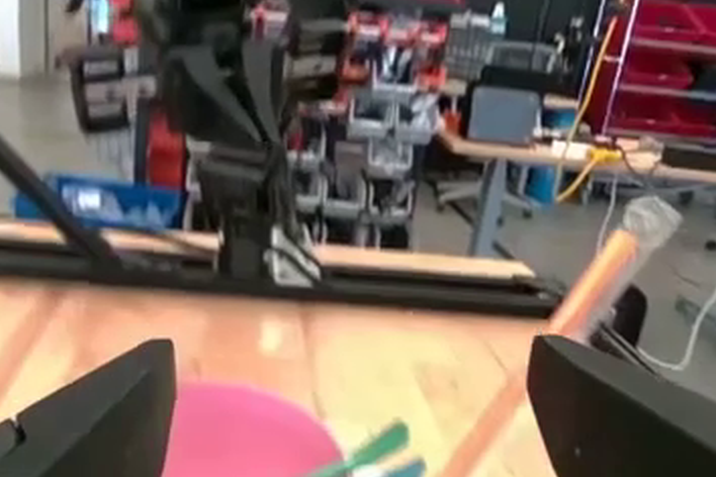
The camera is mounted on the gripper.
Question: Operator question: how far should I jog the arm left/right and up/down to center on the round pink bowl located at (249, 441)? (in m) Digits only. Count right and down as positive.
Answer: (-0.033, +0.187)

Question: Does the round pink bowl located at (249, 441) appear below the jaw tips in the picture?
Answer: yes

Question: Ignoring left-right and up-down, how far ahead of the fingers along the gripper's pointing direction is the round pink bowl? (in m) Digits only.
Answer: 0.228

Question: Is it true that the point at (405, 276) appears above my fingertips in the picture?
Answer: yes

